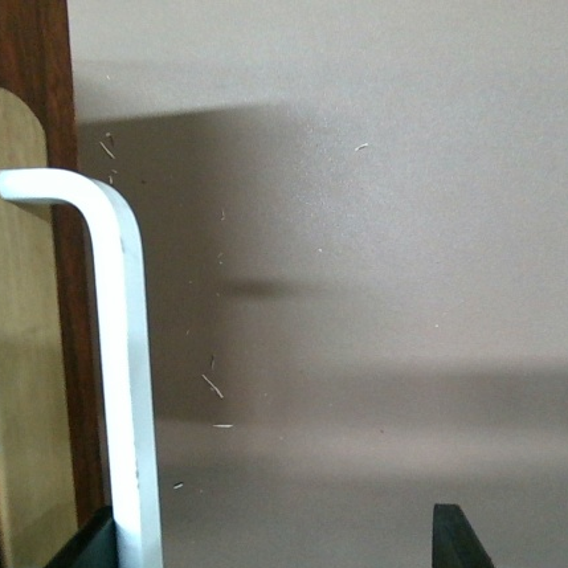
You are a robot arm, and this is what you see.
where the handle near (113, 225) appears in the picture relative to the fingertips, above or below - Above
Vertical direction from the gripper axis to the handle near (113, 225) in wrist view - Up
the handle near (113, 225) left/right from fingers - Left: 3.9 centimeters
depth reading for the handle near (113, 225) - 12.6 centimeters
